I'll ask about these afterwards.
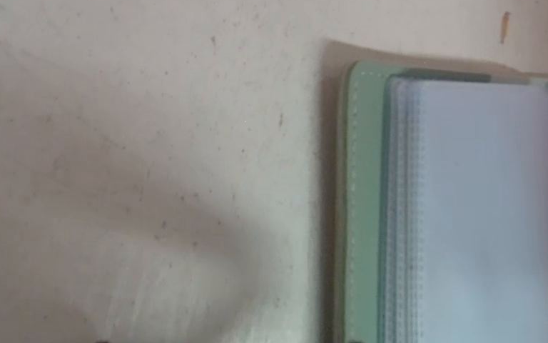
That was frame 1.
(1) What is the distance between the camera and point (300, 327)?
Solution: 12.5 cm.
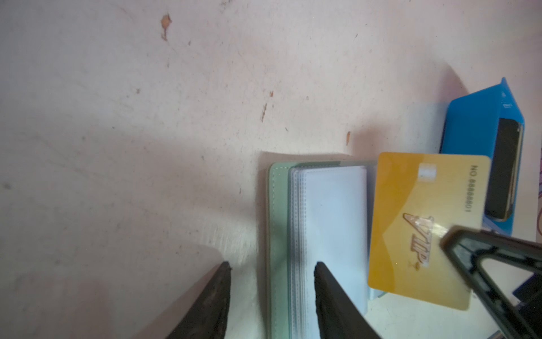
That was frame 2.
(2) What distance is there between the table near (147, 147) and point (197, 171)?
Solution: 2.3 cm.
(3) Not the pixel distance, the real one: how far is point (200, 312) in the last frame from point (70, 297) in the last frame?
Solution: 5.2 cm.
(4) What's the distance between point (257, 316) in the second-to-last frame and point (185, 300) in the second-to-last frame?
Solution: 1.9 cm.
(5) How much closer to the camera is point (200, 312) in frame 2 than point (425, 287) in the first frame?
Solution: 6.6 cm.
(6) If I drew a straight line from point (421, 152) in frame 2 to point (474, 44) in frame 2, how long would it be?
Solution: 19.1 cm.
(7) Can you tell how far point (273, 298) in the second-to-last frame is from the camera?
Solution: 12.0 cm.
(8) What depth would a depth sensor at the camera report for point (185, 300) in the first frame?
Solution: 10.8 cm.
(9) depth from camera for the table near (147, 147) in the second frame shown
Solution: 8.1 cm.
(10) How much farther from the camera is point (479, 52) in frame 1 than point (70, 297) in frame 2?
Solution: 7.8 cm.
